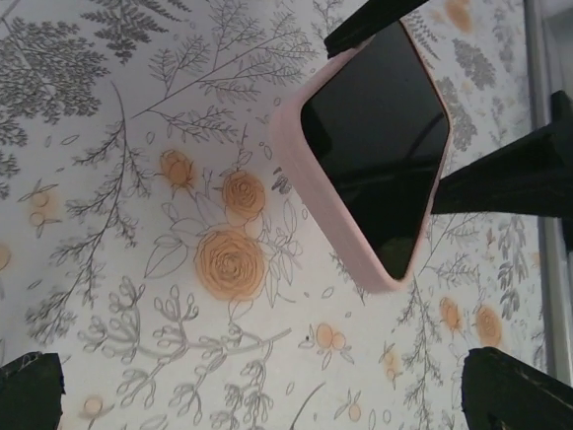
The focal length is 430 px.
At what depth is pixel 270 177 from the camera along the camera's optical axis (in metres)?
0.249

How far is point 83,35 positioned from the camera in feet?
0.699

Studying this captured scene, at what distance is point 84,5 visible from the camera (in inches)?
8.62

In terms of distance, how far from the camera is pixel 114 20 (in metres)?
0.226

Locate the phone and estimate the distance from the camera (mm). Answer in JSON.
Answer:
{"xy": [379, 132], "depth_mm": 165}

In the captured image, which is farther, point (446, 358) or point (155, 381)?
point (446, 358)

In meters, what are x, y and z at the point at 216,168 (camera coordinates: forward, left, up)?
(0.231, 0.039, 0.025)

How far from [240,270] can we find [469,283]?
0.185 metres

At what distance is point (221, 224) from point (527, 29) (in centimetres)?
51.8

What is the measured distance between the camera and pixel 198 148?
0.751ft

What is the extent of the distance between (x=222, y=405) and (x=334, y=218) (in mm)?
111

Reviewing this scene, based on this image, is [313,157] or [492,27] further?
[492,27]

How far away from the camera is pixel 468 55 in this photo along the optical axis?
436mm

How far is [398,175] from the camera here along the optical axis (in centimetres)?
16.7

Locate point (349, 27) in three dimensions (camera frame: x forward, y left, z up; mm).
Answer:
(169, -24, 73)

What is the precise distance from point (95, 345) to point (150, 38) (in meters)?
0.167

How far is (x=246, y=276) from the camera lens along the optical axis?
21.9 cm

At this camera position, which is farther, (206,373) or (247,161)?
(247,161)
